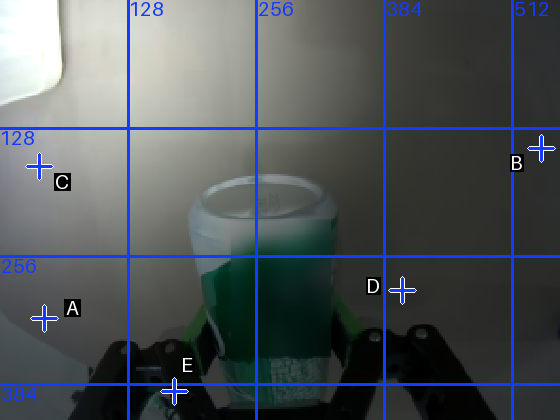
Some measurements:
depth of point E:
3 inches
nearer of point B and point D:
point B
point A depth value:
13 inches
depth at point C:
8 inches
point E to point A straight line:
15 inches
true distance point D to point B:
4 inches
